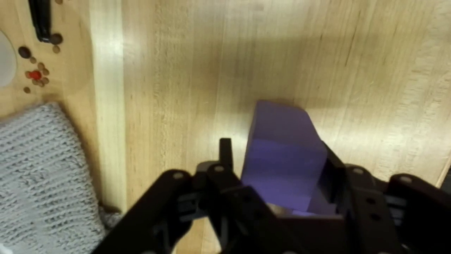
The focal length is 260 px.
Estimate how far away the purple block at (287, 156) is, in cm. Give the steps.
Real size: about 3.9 cm
Opposite edges: (247, 147), (323, 165)
Apparent size = sqrt((323 - 247)^2 + (165 - 147)^2) = 78 px
Distance = focal length * real size / apparent size = 260 * 3.9 / 78 = 13.0 cm
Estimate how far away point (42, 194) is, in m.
0.240
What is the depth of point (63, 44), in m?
0.213
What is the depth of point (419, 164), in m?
0.198
